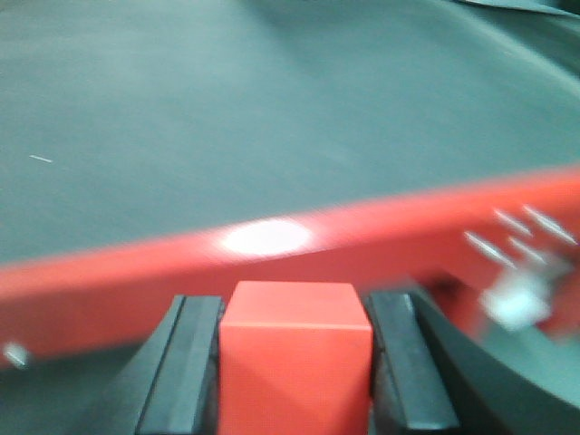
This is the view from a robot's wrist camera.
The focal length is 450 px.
A straight line from pixel (x=271, y=329) to the magnetic block near (x=294, y=358) would be 0.8 centimetres long.
Seen from the camera, pixel (x=172, y=151) lies at a depth of 55.7 centimetres.
The range from the camera to the magnetic block near (x=294, y=358) is 9.8 centimetres.
The camera is separated from pixel (x=316, y=53) by 78.2 centimetres.
The camera is separated from pixel (x=213, y=147) by 56.5 centimetres.
The z-distance from the camera to pixel (x=131, y=17) is 87.0 centimetres.
The direct distance between pixel (x=316, y=53) and pixel (x=131, y=17) works out to 37.5 centimetres.
The distance between the lens and pixel (x=271, y=329) is 9.7 centimetres.
